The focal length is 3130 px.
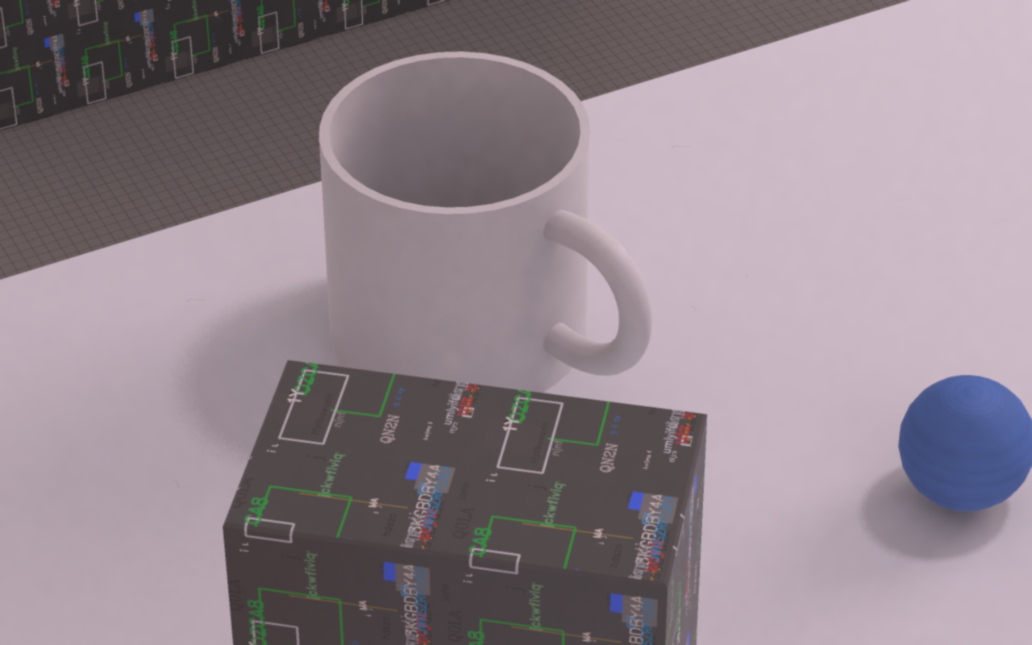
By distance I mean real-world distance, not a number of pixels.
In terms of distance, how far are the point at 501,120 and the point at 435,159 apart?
0.087 ft

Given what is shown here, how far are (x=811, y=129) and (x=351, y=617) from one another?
0.41 meters

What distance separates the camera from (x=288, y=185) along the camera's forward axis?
251.2 cm

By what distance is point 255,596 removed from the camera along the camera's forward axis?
0.70 meters

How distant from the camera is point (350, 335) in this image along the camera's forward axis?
95.5 centimetres

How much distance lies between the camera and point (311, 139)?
2558 millimetres

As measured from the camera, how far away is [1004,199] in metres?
1.03

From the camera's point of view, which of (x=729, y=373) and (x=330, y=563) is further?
(x=729, y=373)

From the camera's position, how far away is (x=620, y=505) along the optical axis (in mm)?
696

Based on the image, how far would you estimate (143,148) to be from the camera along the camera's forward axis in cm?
254.9

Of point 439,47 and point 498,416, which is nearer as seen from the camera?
point 498,416

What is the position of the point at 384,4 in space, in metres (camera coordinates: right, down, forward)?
(-0.113, -0.272, 2.674)

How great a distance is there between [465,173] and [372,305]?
75 mm

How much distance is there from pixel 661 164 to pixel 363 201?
6.54 inches

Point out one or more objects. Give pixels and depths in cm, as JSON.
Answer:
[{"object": "mug", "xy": [472, 261], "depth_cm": 91.6}]

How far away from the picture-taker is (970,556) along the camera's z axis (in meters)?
0.91

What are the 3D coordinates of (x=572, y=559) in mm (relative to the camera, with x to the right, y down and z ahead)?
(12, 52, 683)

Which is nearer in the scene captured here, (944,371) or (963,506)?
(963,506)
